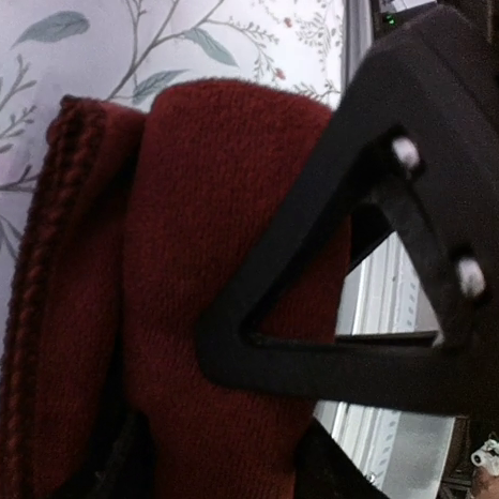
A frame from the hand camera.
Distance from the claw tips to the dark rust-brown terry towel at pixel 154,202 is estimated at 6 cm.
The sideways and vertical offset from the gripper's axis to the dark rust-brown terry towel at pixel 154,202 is 1 cm left and 6 cm up.
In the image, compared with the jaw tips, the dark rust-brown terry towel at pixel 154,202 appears higher.
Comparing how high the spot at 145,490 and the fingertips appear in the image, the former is lower.
